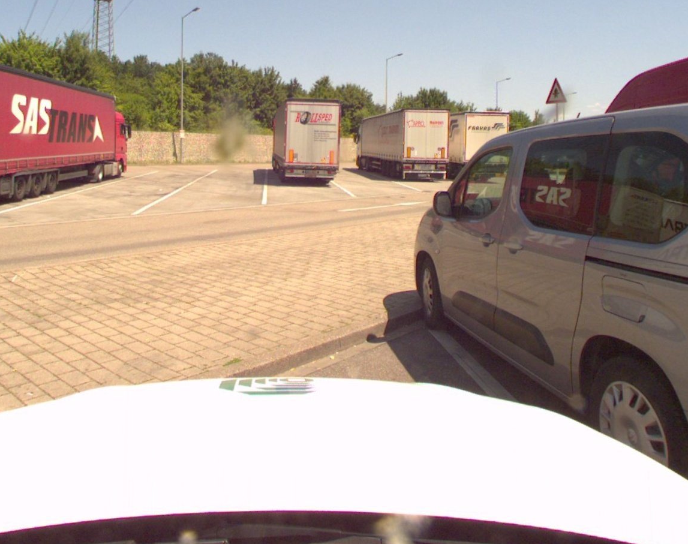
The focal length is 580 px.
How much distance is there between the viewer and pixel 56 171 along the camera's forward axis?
19.5 m

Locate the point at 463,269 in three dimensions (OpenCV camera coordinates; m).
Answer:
(0.85, -0.04, 4.57)

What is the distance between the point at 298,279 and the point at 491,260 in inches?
124

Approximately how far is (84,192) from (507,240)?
1967cm

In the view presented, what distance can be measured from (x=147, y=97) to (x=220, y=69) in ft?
29.1

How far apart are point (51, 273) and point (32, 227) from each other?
6496 mm

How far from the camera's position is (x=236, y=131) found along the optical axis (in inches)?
2109

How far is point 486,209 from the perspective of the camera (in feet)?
14.3

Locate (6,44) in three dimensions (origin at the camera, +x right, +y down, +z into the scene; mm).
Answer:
(-24561, -15937, 37087)

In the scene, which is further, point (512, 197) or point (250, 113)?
point (250, 113)

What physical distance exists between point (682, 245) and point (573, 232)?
0.72 metres

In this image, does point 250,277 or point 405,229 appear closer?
point 250,277

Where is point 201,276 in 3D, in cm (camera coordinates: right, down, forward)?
(-172, 5, 686)

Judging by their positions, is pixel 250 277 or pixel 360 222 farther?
pixel 360 222

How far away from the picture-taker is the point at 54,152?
18819mm

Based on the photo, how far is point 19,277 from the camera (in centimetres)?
632

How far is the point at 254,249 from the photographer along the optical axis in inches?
342

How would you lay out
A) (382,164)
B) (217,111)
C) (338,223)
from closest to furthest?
(338,223) → (382,164) → (217,111)

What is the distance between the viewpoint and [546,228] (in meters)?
3.47

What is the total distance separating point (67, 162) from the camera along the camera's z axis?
20306 mm

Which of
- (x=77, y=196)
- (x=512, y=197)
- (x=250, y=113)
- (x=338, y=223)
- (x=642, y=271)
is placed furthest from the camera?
(x=250, y=113)

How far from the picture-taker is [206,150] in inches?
1916

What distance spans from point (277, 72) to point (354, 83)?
15802mm
